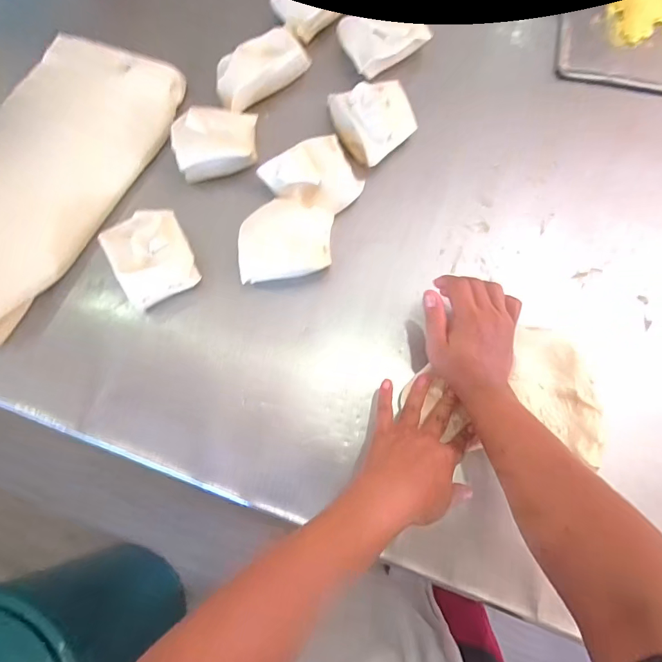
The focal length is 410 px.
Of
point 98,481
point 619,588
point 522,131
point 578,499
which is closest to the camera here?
point 619,588

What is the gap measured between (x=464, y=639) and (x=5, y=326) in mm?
696

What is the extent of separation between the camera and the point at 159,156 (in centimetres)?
57.6

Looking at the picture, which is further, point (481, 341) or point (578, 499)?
point (481, 341)

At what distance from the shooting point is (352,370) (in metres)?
0.483

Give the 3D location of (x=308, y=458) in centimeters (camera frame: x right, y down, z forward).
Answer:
(-2.5, 14.0, 45.5)

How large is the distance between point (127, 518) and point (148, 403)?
106.4cm

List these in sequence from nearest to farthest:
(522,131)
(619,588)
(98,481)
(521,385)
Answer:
1. (619,588)
2. (521,385)
3. (522,131)
4. (98,481)

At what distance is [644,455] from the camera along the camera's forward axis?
1.500 ft

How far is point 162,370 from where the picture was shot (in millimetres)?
486

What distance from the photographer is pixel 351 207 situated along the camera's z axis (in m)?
0.539

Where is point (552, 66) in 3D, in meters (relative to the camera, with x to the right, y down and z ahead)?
(0.328, -0.392, 0.614)

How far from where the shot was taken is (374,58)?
585 millimetres

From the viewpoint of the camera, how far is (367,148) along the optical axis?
0.539 m

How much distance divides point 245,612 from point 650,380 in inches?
19.24

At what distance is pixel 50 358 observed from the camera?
493 mm

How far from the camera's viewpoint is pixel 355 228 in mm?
531

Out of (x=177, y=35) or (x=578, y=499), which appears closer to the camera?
(x=578, y=499)

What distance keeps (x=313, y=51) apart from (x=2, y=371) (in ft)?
2.018

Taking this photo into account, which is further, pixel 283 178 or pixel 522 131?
pixel 522 131

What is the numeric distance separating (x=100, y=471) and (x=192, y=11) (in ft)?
4.004

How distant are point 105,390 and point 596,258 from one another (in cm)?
62.2

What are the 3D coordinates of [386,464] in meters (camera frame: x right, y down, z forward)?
(0.050, 0.119, 0.370)
